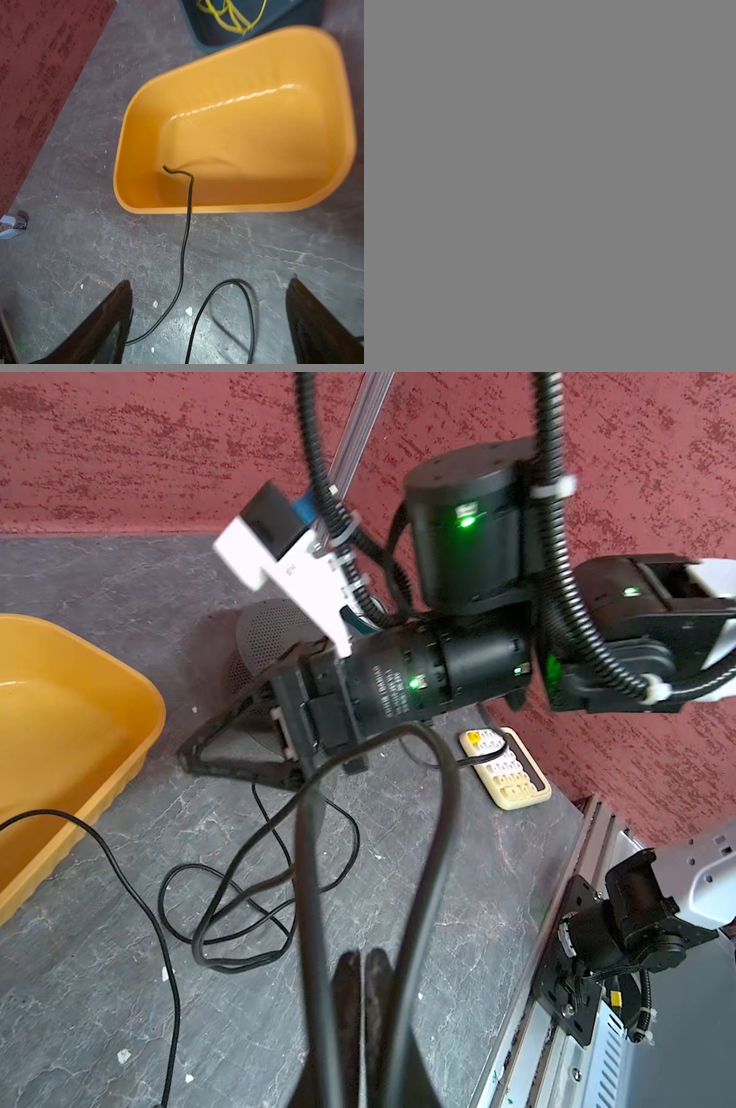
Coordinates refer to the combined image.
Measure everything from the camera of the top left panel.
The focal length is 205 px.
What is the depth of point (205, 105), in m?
0.29
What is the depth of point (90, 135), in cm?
41.8
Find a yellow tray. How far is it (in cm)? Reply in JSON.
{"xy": [233, 71], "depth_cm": 24.0}
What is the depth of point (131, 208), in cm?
22.2
